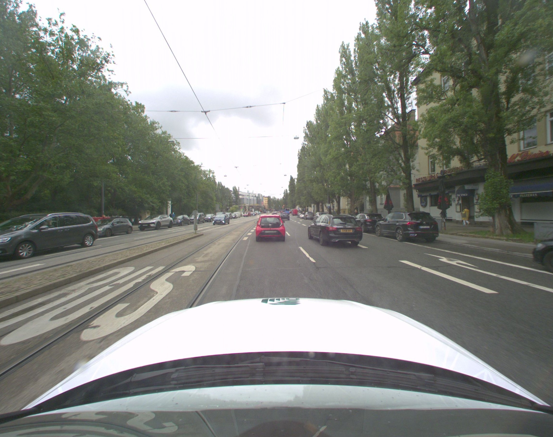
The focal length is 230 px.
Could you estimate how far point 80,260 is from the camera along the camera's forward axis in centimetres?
803

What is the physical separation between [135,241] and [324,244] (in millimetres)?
10895

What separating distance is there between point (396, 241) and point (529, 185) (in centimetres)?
1155

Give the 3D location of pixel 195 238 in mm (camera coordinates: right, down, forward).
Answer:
(-5089, 1195, 14717)

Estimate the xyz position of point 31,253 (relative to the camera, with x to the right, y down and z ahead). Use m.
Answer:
(-9.44, 1.33, 9.13)

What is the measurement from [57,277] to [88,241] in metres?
7.94

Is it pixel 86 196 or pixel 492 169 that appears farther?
pixel 86 196

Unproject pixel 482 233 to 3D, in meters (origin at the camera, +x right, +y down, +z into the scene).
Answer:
(11.75, 0.84, 13.32)

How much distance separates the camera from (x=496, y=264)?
23.1 ft

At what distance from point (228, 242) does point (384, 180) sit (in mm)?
15015

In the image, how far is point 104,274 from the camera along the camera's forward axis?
604cm

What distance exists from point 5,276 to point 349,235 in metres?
10.8

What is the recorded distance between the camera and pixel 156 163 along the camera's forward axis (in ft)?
143

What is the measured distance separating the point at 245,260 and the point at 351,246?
16.5 ft

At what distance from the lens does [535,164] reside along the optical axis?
1530cm

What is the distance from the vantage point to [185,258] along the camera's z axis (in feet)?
26.6

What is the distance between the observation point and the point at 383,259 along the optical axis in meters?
7.68

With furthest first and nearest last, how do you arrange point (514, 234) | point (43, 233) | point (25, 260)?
point (514, 234)
point (43, 233)
point (25, 260)

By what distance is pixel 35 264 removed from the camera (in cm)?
757

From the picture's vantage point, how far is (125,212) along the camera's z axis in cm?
3494

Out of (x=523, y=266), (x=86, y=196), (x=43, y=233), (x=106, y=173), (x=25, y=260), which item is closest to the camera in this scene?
(x=523, y=266)

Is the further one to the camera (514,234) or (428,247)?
(514,234)

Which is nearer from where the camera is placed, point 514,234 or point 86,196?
point 514,234
